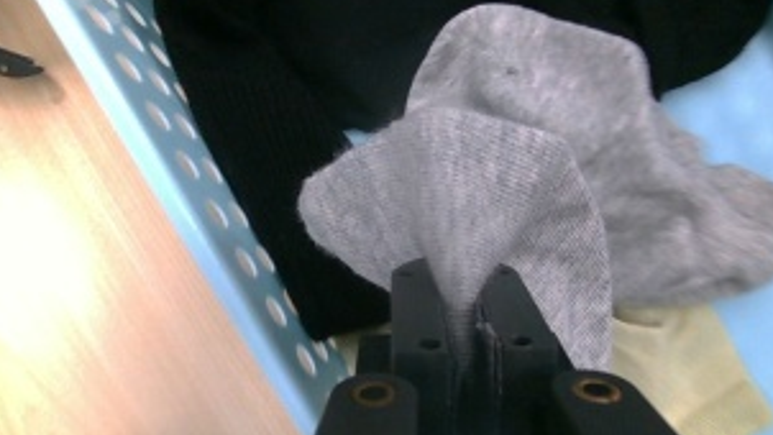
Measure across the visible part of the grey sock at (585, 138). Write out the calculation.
Physical size: about 13.3 cm
Edges: (453, 21), (752, 286)
Apparent size = sqrt((752 - 453)^2 + (286 - 21)^2) = 400 px
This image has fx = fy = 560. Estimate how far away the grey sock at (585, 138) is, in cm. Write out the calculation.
Depth = focal length * physical size / apparent size = 560 * 13.3 / 400 = 18.6 cm
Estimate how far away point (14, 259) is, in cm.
22.0
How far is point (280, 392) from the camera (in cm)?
13.3
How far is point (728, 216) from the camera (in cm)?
18.0
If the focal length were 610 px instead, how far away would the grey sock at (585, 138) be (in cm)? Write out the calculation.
Depth = focal length * physical size / apparent size = 610 * 13.3 / 400 = 20.3 cm
